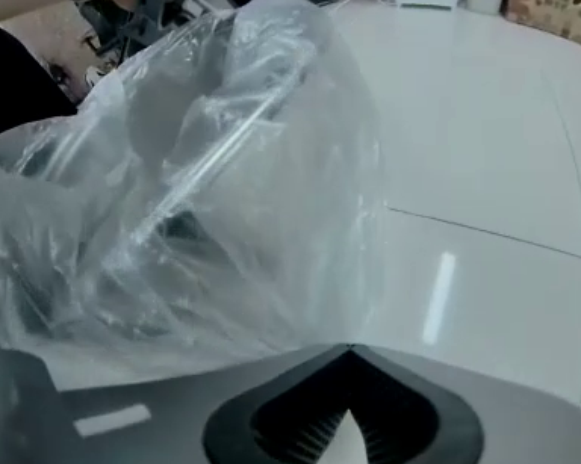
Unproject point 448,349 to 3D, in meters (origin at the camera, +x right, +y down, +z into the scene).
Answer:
(0.194, 0.155, 0.225)

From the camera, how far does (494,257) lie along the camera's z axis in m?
0.240

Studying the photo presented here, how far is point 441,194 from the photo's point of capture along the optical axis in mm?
314

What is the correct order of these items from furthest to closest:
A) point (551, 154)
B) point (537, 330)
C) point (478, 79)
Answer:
point (478, 79), point (551, 154), point (537, 330)

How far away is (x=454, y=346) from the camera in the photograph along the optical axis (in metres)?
0.222

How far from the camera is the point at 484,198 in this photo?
0.915 ft

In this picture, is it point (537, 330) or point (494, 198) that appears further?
point (494, 198)

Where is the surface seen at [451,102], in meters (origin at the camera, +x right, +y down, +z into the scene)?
(0.348, -0.305, 0.391)

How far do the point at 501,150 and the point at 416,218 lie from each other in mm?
238

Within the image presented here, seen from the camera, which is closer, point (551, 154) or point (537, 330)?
point (537, 330)

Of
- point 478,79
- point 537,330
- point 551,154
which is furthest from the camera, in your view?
point 478,79

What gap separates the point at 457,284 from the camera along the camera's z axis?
25.0cm

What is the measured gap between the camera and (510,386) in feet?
0.551

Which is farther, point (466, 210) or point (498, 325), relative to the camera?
point (466, 210)

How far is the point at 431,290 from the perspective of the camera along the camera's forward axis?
262 mm

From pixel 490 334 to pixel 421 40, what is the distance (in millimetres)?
906

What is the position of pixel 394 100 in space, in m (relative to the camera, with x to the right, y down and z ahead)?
(0.227, -0.314, 0.452)

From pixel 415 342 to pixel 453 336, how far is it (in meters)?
0.052

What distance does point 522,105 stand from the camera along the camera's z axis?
0.315 meters

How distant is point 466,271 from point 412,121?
0.331m

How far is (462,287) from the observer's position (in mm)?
245

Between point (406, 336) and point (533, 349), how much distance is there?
179mm

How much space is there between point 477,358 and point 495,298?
86 mm
